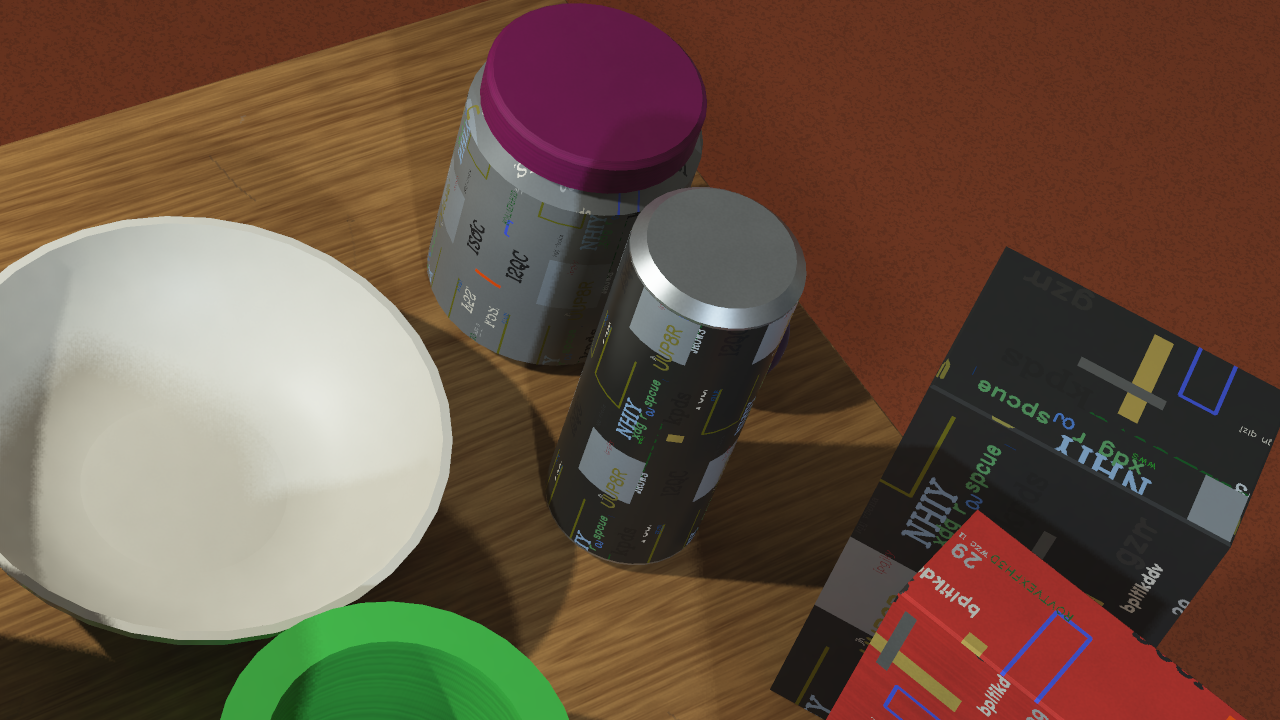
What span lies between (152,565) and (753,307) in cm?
20.6

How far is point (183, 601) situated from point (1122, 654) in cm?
29.2

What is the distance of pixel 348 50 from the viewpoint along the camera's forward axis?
941 mm

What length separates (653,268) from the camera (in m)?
0.73

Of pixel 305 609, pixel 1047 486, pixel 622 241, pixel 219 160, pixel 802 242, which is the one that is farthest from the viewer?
pixel 802 242

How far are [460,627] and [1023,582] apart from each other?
0.18 meters

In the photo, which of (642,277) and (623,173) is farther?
(623,173)

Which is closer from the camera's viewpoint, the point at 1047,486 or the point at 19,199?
the point at 1047,486

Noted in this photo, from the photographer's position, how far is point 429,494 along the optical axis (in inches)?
30.78

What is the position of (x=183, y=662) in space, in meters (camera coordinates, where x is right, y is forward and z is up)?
(-0.138, 0.773, -0.091)

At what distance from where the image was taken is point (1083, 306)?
0.72 metres

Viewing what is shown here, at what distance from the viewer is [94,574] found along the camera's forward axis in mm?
778

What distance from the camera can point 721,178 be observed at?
198.9cm

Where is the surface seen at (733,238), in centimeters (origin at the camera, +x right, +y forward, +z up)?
(2.7, 74.5, 3.5)

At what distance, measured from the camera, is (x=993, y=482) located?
0.70 metres

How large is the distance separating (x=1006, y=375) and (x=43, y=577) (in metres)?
0.29

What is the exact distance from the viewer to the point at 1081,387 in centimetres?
69.9
